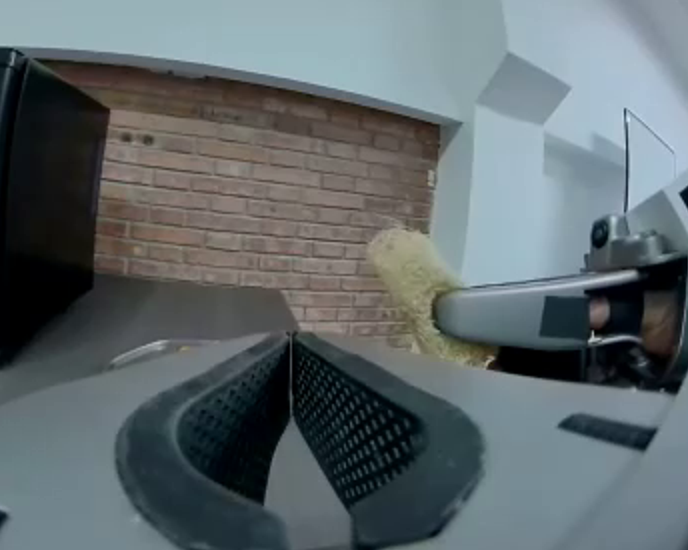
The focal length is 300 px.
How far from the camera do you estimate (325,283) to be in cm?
109.5

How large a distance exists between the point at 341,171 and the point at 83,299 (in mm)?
879

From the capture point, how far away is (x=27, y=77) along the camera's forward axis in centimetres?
21.9

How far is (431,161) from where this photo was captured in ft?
3.75

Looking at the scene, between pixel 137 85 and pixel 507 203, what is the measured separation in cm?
137.5

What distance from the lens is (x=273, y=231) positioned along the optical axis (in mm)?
975

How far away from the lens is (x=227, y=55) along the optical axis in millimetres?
644

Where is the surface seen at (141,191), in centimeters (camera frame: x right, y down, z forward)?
(-62.7, -23.2, 77.8)

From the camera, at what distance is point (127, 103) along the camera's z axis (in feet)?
2.22

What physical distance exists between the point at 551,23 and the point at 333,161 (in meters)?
1.06

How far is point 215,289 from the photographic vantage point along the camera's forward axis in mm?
912

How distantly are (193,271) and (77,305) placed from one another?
0.38m

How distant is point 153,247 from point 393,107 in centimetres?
92.7

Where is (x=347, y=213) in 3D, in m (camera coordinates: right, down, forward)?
(0.014, -0.216, 1.059)

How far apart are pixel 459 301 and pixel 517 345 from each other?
37 millimetres

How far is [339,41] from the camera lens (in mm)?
754

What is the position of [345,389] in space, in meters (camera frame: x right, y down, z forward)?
(0.001, 0.032, 0.088)

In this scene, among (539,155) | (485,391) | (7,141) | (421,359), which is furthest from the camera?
(539,155)

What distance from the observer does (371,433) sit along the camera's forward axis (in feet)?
0.25

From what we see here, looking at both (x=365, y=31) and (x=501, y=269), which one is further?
(x=501, y=269)

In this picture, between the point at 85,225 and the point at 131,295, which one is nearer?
the point at 85,225

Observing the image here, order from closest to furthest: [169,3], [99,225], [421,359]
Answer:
[421,359]
[169,3]
[99,225]

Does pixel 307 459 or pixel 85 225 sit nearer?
pixel 307 459
